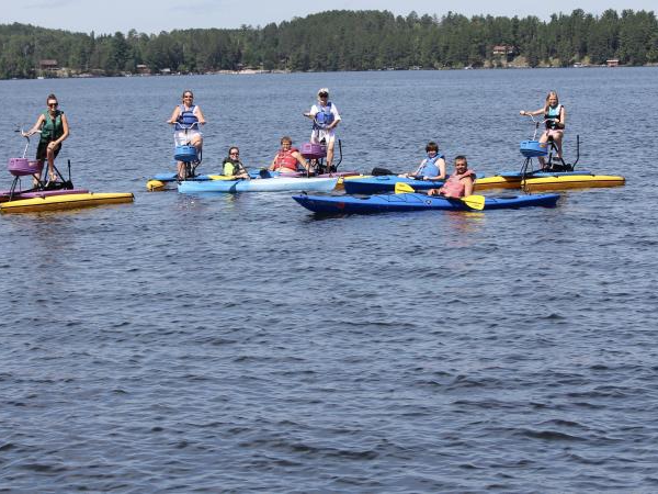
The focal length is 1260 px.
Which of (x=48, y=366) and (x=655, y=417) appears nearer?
(x=655, y=417)

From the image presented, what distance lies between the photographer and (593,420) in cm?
1478

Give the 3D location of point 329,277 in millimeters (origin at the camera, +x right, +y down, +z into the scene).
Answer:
(11, 564, 23601)

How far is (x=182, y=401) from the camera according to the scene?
15921 millimetres

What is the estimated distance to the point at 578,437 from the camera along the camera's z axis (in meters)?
14.3

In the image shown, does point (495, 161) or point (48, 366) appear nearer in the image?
point (48, 366)

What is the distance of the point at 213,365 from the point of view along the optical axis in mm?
17548

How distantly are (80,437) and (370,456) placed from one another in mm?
3443

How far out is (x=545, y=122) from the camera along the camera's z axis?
33735 mm

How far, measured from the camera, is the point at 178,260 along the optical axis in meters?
25.8

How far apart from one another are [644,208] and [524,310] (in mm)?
12348

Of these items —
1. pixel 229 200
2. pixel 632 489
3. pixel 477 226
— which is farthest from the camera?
pixel 229 200

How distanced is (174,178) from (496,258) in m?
14.7

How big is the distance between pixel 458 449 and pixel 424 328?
542 centimetres

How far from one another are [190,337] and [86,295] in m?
4.01

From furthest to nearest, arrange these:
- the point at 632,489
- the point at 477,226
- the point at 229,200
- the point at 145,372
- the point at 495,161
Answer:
the point at 495,161
the point at 229,200
the point at 477,226
the point at 145,372
the point at 632,489

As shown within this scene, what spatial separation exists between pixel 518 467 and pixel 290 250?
13464 millimetres

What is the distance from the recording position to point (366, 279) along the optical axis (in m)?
23.3

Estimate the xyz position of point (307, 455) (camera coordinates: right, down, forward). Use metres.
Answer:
(-0.24, 2.31, 14.01)

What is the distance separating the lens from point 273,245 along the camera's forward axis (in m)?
27.1

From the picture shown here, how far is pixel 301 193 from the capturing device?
30950 mm

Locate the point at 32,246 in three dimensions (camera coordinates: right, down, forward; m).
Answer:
(-6.40, -0.01, 27.39)

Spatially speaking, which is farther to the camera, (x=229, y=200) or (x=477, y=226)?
(x=229, y=200)
